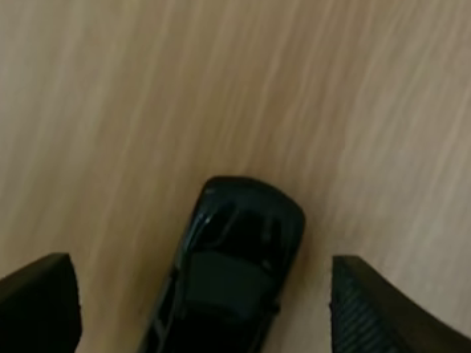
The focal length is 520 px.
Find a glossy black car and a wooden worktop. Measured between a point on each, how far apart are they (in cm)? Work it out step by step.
Glossy black car: pixel (218, 321), depth ≈ 11.5 cm
Wooden worktop: pixel (234, 11), depth ≈ 13.5 cm
Gap in the image plane ≈ 7.4 cm
Depth gap = 13.5 - 11.5 = 2.0 cm
Straight-line distance = √(gap in the image plane² + depth gap²) = √(7.4² + 2.0²) = 7.7 cm
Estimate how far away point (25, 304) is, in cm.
9.5
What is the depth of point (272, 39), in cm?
13.5
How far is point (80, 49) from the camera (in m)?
0.133
